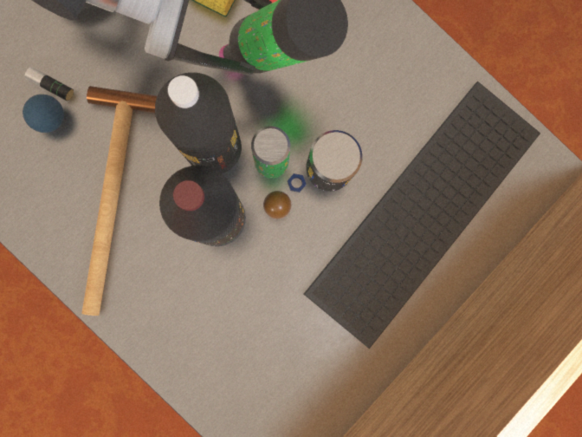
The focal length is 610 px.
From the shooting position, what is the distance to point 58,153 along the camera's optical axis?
0.95 meters

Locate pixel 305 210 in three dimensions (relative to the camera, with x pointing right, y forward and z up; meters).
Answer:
(0.022, 0.948, 0.013)

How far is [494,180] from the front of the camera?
942mm

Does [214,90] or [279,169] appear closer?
[214,90]

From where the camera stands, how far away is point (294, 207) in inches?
37.32

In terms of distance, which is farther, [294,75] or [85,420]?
[85,420]

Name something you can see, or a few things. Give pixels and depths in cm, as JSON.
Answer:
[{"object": "battery", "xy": [48, 83], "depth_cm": 93.2}, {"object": "nut", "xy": [296, 177], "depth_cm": 94.1}, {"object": "can", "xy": [333, 160], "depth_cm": 84.4}, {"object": "bottle", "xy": [199, 120], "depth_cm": 68.4}]

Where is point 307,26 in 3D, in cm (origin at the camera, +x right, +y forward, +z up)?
(1.8, 66.1, 20.8)

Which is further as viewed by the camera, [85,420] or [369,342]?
[85,420]

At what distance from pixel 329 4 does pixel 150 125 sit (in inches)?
15.55

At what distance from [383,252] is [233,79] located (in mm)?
357

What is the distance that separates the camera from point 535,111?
1883 millimetres

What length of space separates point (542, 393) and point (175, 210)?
1.352 ft

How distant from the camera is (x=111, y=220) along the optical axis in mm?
919

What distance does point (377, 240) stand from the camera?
0.93 m

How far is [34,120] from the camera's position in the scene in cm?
89.7

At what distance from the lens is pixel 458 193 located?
93.9cm

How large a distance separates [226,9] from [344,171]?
12.84 inches
